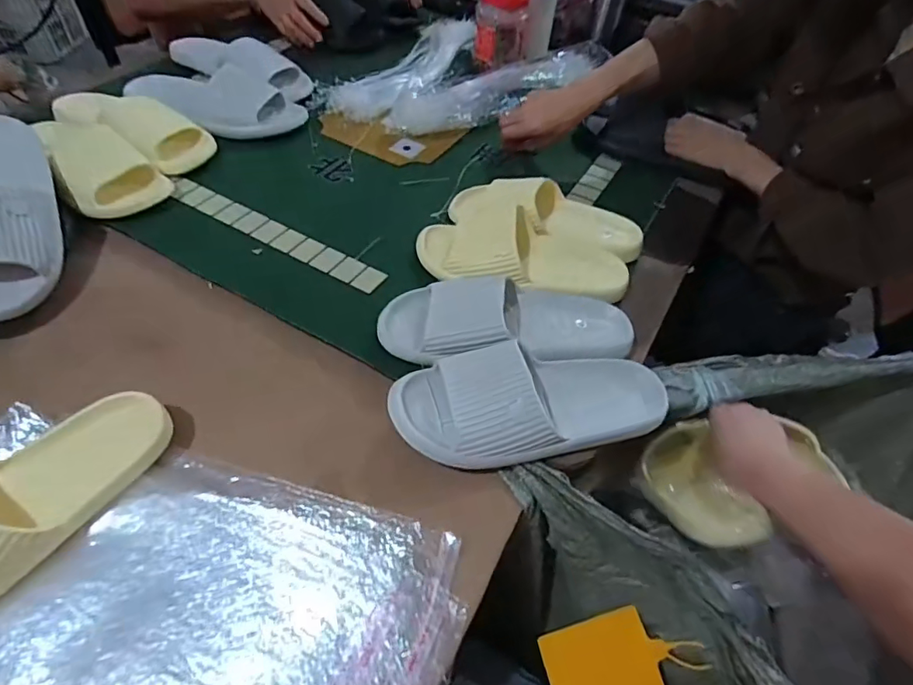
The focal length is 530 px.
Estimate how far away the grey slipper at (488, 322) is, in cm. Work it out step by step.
Opposite edges: (375, 329), (630, 319)
Actual size parallel to the image plane ≈ 27.0 cm
Apparent size = sqrt((630 - 375)^2 + (329 - 319)^2) = 255 px
Distance from the camera = focal length * actual size / apparent size = 530 * 27.0 / 255 = 56.1 cm
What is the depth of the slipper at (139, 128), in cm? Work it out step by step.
Opposite edges: (65, 94), (204, 163)
Actual size parallel to the image plane ≈ 21.7 cm
Apparent size = sqrt((204 - 65)^2 + (163 - 94)^2) = 155 px
Distance from the camera = focal length * actual size / apparent size = 530 * 21.7 / 155 = 74.2 cm
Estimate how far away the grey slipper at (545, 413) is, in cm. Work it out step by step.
Opposite edges: (395, 427), (655, 373)
Actual size parallel to the image plane ≈ 25.2 cm
Apparent size = sqrt((655 - 395)^2 + (427 - 373)^2) = 266 px
Distance from the camera = focal length * actual size / apparent size = 530 * 25.2 / 266 = 50.2 cm
